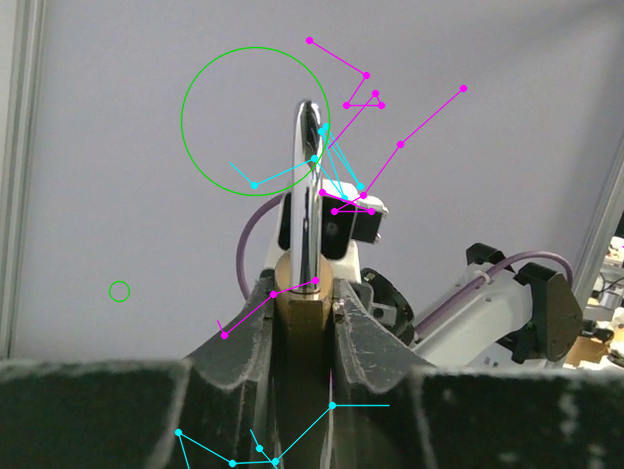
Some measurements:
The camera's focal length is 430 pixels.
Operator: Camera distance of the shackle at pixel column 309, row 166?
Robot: 4.1 inches
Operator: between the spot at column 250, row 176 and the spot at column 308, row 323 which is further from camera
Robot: the spot at column 250, row 176
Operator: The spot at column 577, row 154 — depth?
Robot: 28.9 inches
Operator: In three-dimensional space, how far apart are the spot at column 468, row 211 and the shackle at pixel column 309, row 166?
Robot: 28.0 inches
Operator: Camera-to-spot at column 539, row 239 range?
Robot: 30.0 inches
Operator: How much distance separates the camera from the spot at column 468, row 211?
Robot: 29.7 inches
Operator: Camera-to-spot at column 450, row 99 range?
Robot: 28.4 inches
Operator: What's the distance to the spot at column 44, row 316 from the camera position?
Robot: 31.7 inches
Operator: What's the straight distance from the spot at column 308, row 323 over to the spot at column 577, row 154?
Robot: 31.5 inches
